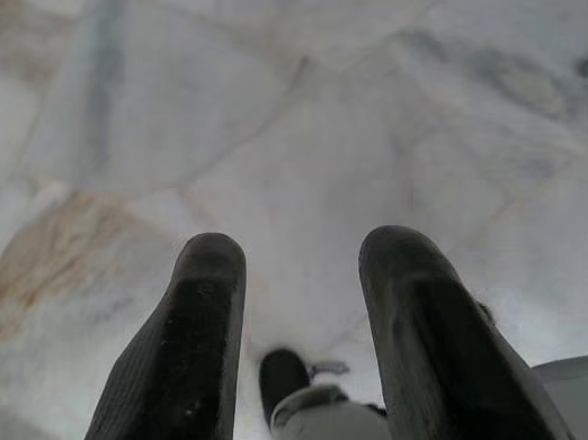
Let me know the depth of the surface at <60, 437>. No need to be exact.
60 cm
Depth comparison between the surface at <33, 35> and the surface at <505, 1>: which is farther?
The surface at <505, 1>
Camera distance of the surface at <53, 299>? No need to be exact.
63 cm
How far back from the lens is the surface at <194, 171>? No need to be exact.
67 cm
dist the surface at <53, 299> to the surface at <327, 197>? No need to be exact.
42 cm
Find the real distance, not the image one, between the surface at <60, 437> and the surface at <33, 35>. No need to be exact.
60 cm
